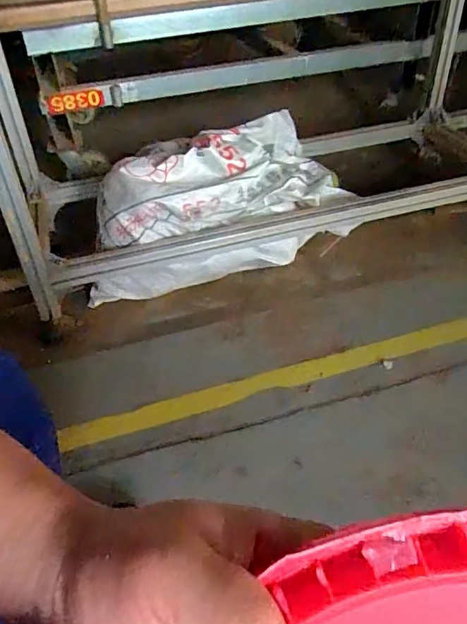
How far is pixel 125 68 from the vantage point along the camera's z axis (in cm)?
155.2

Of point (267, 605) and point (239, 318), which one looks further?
point (239, 318)

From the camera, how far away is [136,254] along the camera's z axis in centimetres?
98.0

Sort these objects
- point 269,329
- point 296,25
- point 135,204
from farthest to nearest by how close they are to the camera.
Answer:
point 296,25
point 269,329
point 135,204

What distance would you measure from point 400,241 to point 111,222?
0.68 meters

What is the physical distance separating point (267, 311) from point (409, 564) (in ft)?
2.82

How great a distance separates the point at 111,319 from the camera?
1.06m

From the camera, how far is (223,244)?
1.00m

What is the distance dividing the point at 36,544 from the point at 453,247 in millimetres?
1191

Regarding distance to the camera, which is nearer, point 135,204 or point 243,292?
point 135,204

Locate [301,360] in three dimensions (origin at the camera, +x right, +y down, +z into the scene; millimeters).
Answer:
(128, 88, 971)

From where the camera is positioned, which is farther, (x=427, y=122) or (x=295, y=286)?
(x=427, y=122)

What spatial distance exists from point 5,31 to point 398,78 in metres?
0.97

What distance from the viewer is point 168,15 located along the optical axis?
3.329 feet

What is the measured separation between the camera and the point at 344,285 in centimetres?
109.0

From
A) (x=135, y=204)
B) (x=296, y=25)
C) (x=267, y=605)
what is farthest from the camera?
(x=296, y=25)

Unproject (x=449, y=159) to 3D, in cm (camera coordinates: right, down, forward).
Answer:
(57.0, -40.6, 132.7)

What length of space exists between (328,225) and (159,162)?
1.179 ft

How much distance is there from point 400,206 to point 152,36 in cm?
66.2

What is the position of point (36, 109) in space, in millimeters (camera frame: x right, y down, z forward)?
(-497, -510, 1199)

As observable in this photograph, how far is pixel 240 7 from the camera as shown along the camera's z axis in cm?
101.7

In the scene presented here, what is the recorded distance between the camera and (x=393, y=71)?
1265 mm

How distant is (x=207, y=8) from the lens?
3.293ft
